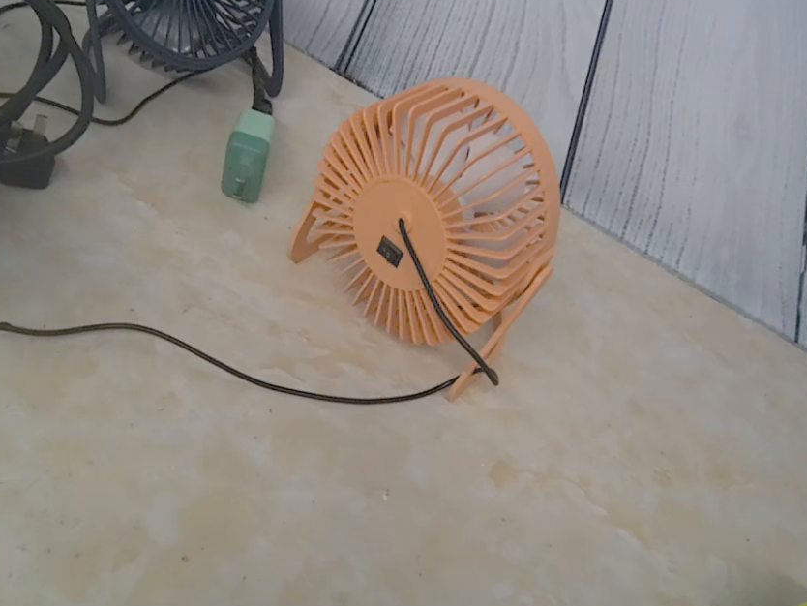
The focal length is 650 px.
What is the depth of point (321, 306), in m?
0.400
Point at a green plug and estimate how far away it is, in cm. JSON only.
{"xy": [244, 164], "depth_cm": 41.6}
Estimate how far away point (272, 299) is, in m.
0.392
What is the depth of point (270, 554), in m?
0.300
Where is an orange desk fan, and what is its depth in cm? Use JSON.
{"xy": [437, 172], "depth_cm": 33.9}
